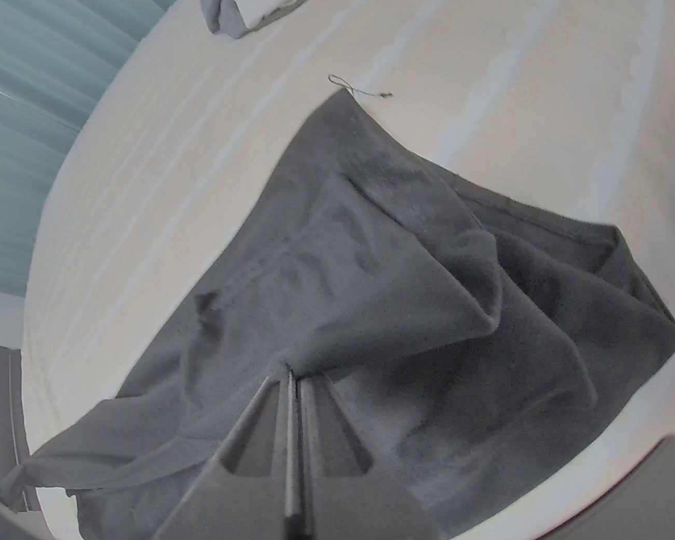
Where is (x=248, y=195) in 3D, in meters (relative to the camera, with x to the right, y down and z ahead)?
(-0.065, -0.055, 0.186)

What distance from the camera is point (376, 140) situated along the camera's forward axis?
138mm

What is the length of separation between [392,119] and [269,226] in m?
0.102

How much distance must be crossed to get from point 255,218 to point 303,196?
0.126ft

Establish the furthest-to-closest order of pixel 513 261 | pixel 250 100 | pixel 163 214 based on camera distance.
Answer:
1. pixel 163 214
2. pixel 250 100
3. pixel 513 261

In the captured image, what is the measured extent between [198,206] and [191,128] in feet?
0.377

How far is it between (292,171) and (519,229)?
5.09 inches

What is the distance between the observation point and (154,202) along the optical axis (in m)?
0.249

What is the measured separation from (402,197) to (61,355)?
603mm

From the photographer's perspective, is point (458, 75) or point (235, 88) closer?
point (458, 75)

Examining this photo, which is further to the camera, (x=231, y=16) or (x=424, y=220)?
(x=231, y=16)

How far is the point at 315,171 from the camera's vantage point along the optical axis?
155 millimetres

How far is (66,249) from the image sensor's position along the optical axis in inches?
16.01

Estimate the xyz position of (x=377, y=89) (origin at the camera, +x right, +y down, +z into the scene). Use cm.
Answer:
(3.1, -11.8, 15.6)

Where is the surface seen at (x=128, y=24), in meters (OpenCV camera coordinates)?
(-0.955, -1.156, 0.701)

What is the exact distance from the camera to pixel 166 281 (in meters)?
0.213

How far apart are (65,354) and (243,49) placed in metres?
0.568

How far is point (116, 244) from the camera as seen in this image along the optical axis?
0.280m

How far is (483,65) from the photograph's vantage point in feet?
0.421

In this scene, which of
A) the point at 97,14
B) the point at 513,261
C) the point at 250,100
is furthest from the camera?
the point at 97,14

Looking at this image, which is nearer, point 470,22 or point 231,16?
point 470,22

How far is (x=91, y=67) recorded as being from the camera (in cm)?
73.9

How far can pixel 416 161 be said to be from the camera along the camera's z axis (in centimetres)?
13.3
